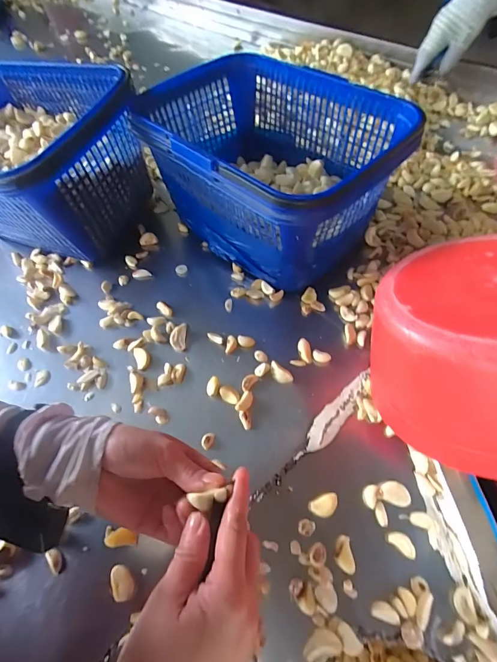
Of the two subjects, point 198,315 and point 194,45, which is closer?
point 198,315

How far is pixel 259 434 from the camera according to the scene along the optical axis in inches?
15.34

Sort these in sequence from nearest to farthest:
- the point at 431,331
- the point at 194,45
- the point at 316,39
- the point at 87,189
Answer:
the point at 431,331
the point at 87,189
the point at 316,39
the point at 194,45

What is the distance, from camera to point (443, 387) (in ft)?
0.861

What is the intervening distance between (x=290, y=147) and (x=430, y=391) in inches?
18.30

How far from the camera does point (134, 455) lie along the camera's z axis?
0.866ft

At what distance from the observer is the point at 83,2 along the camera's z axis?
131.1 cm

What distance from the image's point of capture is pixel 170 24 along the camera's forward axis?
114.4cm

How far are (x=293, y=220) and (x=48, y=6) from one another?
5.627 ft

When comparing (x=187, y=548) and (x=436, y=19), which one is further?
(x=436, y=19)

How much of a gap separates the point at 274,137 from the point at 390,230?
24.3cm

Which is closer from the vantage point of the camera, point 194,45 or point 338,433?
point 338,433

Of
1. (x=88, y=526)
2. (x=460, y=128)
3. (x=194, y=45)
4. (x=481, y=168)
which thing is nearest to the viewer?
(x=88, y=526)

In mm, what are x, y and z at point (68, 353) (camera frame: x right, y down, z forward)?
(-235, 29, 460)

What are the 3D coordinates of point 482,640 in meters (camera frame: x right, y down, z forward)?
(0.197, 0.261, 0.296)

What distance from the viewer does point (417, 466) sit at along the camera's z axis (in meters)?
0.365

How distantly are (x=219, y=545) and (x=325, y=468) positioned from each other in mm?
172

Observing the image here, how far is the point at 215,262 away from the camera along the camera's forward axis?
0.536 metres

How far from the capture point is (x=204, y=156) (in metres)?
0.374

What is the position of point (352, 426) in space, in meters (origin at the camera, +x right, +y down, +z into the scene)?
(0.114, 0.104, 0.386)

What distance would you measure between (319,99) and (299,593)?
0.577 meters

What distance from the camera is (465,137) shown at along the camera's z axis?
65.0 cm

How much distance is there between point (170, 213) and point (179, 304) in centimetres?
21.1
